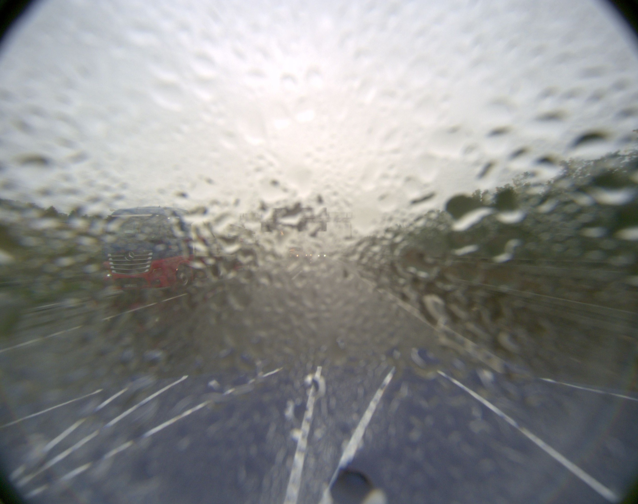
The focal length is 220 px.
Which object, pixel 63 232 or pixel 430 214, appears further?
pixel 430 214

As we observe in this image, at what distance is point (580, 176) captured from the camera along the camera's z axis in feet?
89.6

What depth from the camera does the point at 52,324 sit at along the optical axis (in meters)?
5.74

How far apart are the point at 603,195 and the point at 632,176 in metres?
2.65

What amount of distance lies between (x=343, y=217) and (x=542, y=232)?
94.8ft

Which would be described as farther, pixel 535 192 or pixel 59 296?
pixel 535 192

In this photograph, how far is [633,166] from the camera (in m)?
23.7

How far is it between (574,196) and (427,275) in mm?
33947

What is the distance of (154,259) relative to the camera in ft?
29.0

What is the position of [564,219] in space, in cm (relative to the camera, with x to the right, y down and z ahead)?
(2973, -430, 2724)

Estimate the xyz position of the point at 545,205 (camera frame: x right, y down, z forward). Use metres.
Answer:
(29.39, -6.39, 29.28)

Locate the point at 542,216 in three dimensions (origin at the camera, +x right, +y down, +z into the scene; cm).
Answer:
(2885, -497, 2911)

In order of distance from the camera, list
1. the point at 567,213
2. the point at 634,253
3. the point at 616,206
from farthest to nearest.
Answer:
the point at 567,213
the point at 616,206
the point at 634,253

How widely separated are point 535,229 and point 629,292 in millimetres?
38173

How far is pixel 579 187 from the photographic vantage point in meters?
26.8

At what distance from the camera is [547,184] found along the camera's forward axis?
3018 centimetres

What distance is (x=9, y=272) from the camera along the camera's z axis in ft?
38.0

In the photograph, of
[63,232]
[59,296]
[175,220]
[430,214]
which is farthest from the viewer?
[430,214]

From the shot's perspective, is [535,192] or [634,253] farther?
[535,192]

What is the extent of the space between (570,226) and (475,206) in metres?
19.8

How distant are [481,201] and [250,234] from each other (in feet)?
155

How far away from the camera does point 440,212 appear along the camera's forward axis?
201ft

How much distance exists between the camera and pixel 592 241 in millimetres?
24877
